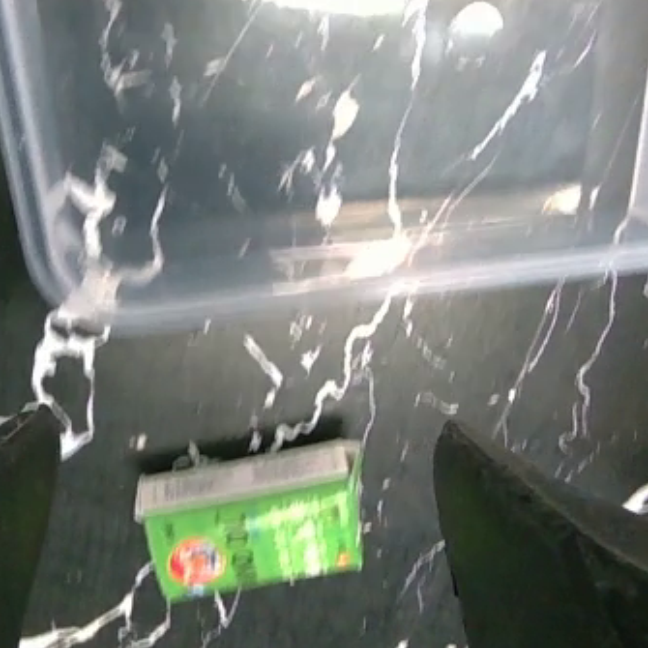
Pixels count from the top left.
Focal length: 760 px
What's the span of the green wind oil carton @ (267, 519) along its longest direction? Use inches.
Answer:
2.2 inches
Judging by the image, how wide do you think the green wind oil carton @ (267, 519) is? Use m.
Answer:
0.034 metres
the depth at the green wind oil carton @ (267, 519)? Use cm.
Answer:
19.8 centimetres
